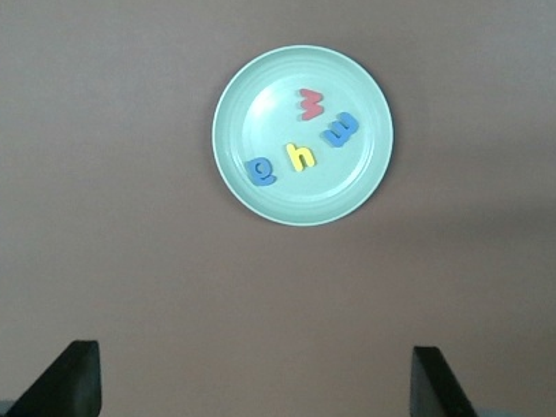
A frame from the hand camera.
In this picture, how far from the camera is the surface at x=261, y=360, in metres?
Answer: It's 0.665 metres away.
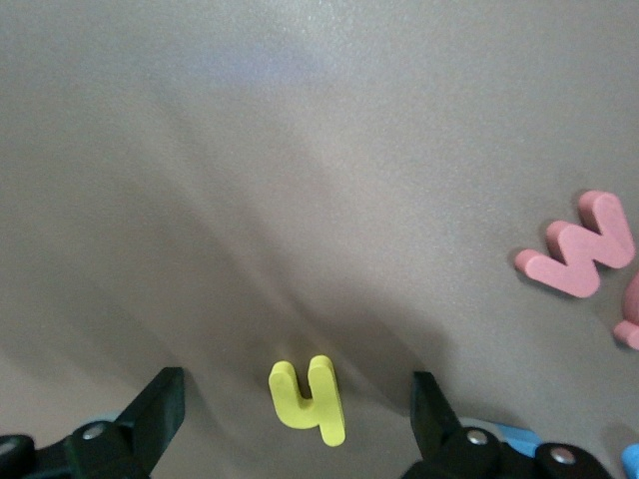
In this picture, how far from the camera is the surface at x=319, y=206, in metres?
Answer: It's 0.131 metres away.
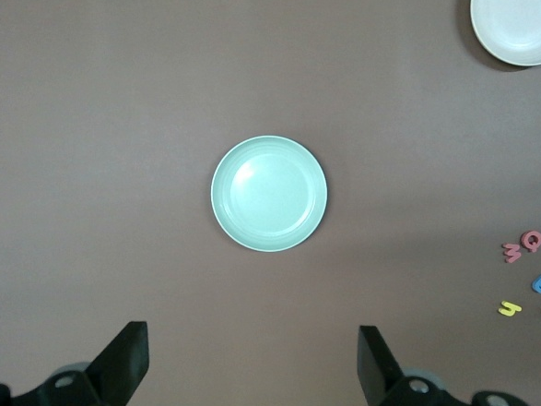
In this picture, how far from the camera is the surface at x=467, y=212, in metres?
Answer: It's 0.638 metres away.
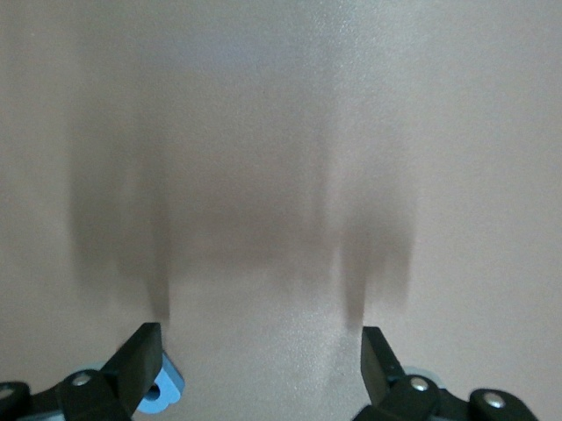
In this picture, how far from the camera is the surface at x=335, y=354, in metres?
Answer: It's 0.168 metres away.
